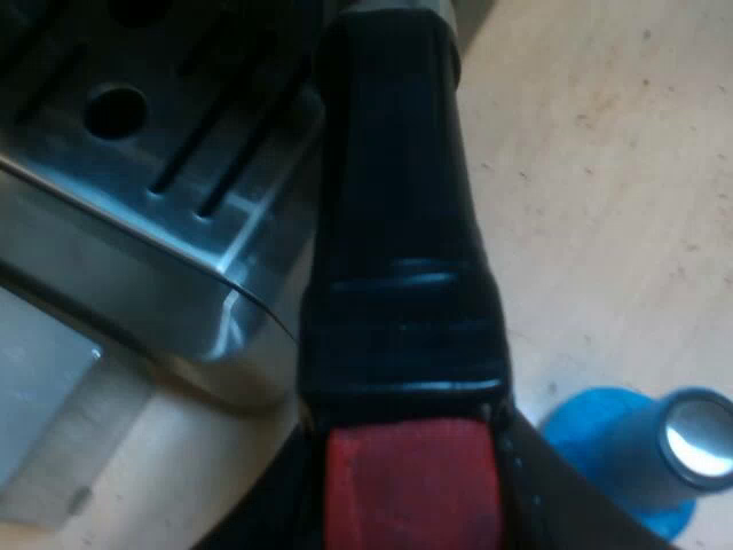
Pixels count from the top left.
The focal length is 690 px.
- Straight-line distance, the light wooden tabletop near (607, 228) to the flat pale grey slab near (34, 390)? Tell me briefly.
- 199 mm or so.
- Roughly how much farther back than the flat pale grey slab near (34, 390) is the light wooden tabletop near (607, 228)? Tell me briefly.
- That's about 78 mm.
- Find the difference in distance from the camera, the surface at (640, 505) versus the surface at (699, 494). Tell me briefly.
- Around 25 mm deeper.
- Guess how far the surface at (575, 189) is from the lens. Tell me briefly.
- That's 267 mm.
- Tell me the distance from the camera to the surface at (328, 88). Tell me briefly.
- Around 122 mm.
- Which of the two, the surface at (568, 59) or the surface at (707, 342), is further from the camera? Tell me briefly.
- The surface at (568, 59).
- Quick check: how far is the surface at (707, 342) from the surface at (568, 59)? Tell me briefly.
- 127 mm
